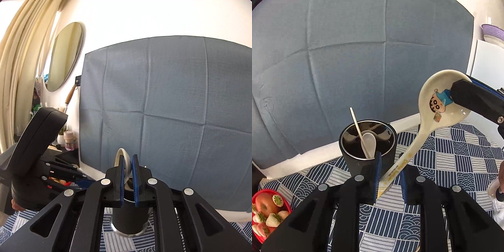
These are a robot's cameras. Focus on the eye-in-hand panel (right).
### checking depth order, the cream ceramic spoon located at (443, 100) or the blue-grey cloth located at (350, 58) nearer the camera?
the cream ceramic spoon

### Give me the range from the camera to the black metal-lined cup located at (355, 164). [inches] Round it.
around 7 in

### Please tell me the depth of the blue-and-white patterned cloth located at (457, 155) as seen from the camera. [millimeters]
around 349 mm

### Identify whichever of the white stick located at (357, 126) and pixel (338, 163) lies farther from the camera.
pixel (338, 163)

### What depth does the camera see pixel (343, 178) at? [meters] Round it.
around 0.31 m

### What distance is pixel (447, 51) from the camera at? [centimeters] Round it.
around 38 cm

